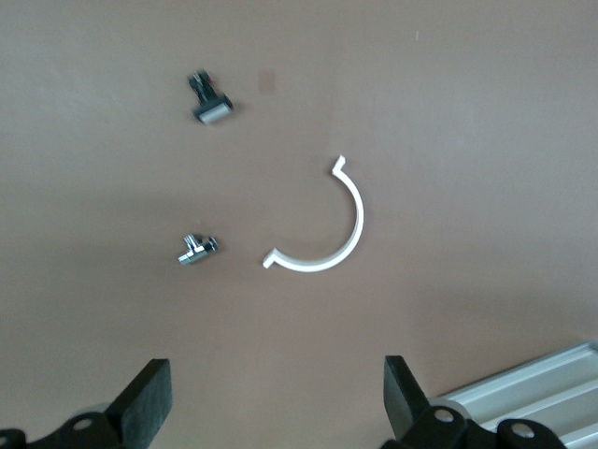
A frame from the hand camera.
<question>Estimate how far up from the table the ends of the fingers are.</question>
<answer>38.1 cm</answer>
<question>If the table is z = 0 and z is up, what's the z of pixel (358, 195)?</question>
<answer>1.5 cm</answer>
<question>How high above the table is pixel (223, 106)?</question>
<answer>2.3 cm</answer>
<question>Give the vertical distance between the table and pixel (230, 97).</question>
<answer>0.0 cm</answer>
